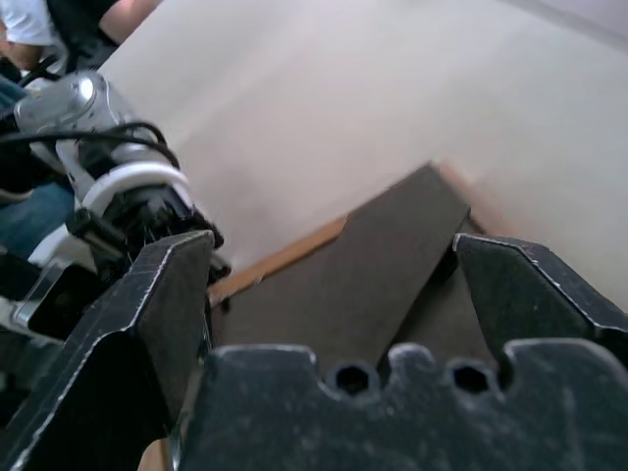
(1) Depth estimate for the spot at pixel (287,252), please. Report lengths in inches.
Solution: The camera sees the spot at pixel (287,252) at a depth of 8.4 inches.
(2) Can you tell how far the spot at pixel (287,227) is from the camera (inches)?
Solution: In this image, the depth of the spot at pixel (287,227) is roughly 9.5 inches.
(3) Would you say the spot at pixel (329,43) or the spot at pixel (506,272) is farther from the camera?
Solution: Out of the spot at pixel (329,43) and the spot at pixel (506,272), the one further from the camera is the spot at pixel (329,43).
